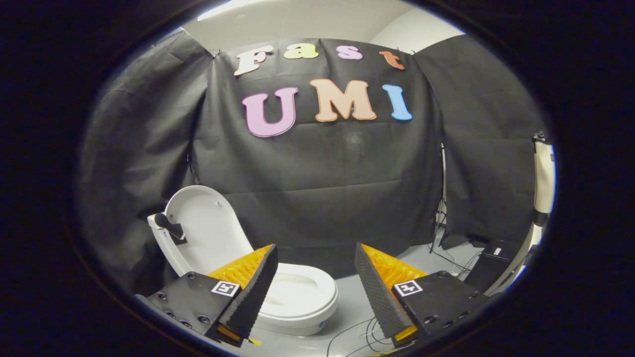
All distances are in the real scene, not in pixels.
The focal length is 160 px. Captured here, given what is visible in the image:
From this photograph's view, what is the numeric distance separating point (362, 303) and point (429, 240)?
0.793 m

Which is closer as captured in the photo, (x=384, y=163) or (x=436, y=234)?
(x=384, y=163)

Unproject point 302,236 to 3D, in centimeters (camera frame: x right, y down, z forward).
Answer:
(-9.9, 31.0, 80.6)

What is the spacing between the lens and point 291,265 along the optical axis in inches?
20.18

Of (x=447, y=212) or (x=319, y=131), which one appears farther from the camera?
(x=447, y=212)

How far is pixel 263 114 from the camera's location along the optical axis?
0.727 m

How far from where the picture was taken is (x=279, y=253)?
2.658ft

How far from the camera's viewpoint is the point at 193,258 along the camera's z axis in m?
0.362

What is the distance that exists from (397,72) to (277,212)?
128.8 cm

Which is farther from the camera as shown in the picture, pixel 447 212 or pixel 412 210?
pixel 447 212

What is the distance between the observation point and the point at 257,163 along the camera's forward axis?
755 millimetres

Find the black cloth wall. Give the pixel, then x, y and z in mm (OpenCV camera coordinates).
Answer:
[317,188], at (-17, 20, 779)

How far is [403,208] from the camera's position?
0.846 meters

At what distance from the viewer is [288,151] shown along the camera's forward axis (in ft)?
2.482

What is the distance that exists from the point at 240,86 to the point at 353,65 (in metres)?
0.710

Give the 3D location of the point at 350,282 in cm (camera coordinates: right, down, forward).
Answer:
(17.0, 65.2, 77.7)

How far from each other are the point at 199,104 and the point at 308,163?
0.794 meters

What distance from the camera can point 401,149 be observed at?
2.647ft
